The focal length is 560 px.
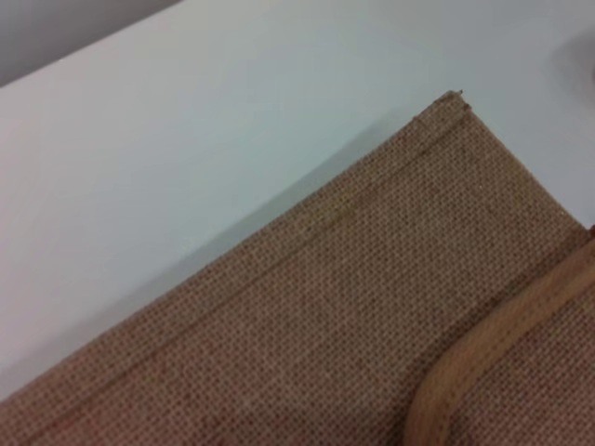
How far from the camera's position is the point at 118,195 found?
0.256m

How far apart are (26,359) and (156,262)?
0.061m

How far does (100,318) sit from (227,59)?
0.513 feet

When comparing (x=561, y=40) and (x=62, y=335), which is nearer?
(x=62, y=335)

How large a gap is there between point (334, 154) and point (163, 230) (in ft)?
0.299

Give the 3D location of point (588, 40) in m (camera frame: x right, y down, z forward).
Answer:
(0.183, -0.115, 0.353)

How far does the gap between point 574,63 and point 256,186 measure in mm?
213

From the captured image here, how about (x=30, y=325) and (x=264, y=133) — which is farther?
(x=264, y=133)

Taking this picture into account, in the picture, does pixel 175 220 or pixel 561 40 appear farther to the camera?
pixel 561 40

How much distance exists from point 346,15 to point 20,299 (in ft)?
0.767

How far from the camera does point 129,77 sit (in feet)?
0.966

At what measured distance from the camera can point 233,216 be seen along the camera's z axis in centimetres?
25.7

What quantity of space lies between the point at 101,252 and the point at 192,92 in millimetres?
100

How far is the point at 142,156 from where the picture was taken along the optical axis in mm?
269

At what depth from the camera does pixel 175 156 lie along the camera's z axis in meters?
0.271

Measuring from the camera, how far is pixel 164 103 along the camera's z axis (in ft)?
0.943

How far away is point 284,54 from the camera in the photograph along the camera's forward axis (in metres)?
0.313

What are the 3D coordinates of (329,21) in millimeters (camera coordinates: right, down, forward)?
(22, -118, 330)

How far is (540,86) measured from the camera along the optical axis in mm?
325

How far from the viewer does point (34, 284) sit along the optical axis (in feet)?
0.755

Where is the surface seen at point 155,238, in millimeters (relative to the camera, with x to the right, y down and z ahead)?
(-59, 6, 247)
